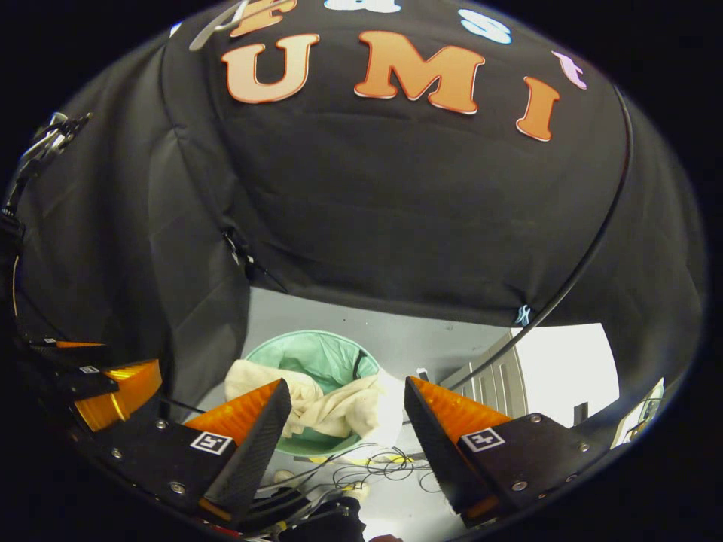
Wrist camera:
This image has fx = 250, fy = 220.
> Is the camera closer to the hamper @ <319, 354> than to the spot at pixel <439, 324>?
yes
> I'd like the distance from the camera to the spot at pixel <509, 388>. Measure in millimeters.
Its depth is about 466mm.
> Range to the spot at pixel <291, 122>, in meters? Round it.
0.58m, roughly.
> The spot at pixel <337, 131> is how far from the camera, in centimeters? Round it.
That's 60cm.
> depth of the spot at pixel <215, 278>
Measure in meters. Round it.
It's roughly 0.89m from the lens.
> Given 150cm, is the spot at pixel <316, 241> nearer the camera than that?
yes
